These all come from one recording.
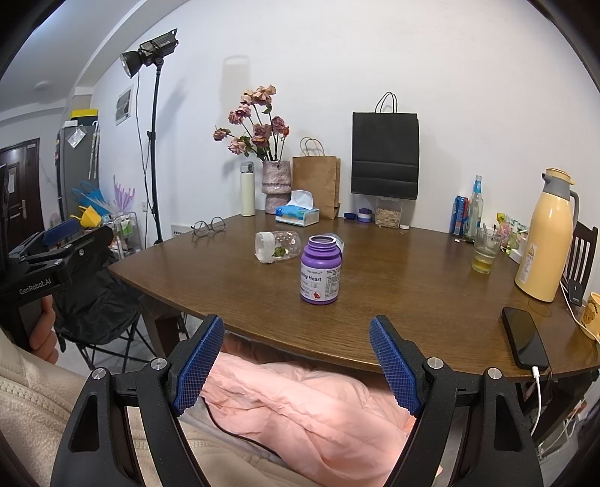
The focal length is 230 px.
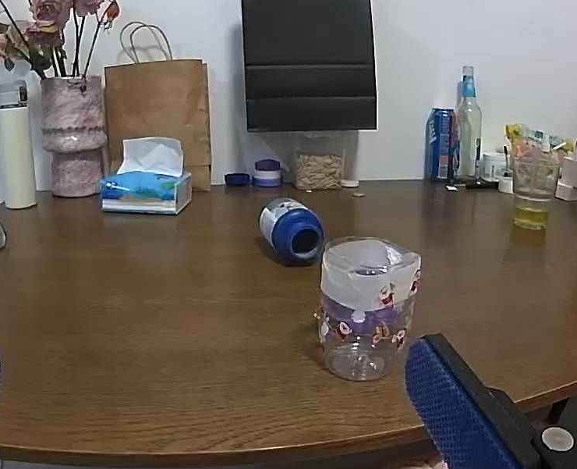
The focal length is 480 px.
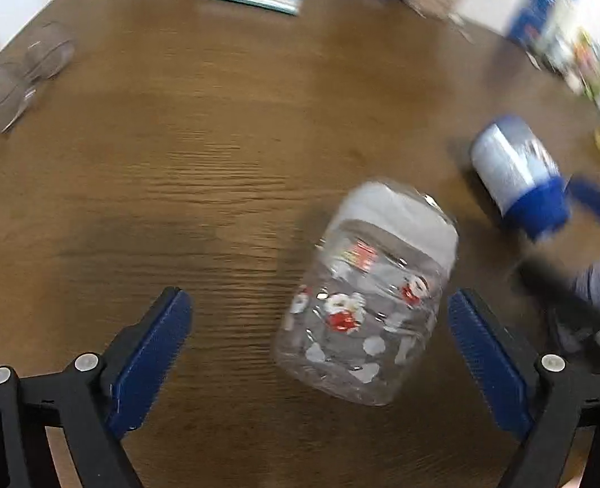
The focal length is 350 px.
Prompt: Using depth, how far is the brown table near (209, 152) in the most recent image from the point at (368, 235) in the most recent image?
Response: Approx. 13.8 centimeters

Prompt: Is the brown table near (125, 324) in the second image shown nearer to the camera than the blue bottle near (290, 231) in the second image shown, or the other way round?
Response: The brown table

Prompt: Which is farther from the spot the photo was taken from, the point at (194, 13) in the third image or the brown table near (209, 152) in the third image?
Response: The point at (194, 13) in the third image

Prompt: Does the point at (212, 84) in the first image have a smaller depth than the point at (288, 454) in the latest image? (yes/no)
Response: No

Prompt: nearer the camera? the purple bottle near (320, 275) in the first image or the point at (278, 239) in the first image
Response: The purple bottle near (320, 275) in the first image

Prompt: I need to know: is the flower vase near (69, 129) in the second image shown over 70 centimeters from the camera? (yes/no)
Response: Yes

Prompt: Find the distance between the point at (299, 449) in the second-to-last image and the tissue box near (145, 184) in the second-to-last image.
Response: Approx. 59.6 centimeters

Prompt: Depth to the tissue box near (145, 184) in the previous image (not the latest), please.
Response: Approx. 77.8 centimeters

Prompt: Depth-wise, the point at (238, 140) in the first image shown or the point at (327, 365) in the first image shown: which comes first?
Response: The point at (327, 365) in the first image shown

